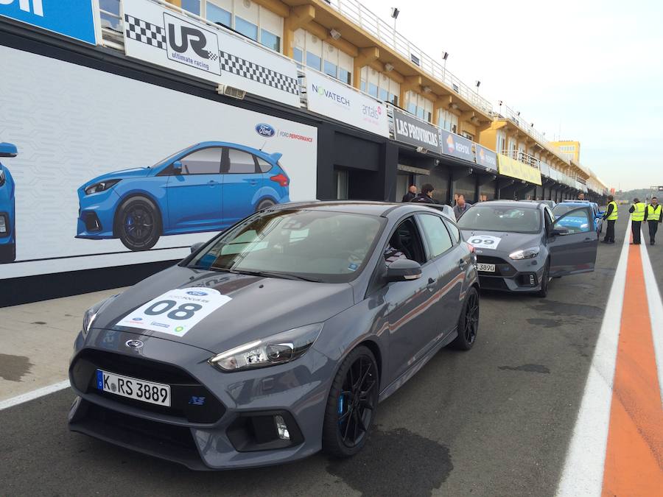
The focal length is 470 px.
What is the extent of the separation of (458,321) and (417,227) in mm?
1189

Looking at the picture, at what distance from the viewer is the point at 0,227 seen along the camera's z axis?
6.11 metres

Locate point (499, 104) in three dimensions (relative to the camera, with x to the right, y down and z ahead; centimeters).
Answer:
(1376, -1180, 3850)

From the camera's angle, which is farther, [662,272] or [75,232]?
[662,272]

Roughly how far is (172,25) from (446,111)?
25659 millimetres

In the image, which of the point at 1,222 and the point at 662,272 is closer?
the point at 1,222

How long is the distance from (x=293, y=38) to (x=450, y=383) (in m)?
15.8

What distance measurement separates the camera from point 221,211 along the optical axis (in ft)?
30.8

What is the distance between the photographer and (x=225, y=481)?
2.50 metres

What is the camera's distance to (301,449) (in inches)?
94.6

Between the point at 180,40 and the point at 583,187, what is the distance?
8426 centimetres

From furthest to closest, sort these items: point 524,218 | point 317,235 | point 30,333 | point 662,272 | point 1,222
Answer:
point 662,272 → point 524,218 → point 1,222 → point 30,333 → point 317,235

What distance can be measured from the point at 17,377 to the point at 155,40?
5989mm

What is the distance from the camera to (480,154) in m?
26.1

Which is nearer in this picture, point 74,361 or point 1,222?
point 74,361

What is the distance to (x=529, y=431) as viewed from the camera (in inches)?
126

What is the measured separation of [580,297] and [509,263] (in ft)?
5.45

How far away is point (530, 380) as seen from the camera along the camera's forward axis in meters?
4.16

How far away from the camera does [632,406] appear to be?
3.64m

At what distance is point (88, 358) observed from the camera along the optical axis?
102 inches

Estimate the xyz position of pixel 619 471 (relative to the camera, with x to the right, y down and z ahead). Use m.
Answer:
(1.67, 1.29, 2.73)

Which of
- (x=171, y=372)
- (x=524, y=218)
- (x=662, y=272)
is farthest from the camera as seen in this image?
(x=662, y=272)

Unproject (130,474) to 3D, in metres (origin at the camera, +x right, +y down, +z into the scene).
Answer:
(-1.07, 1.21, 2.52)
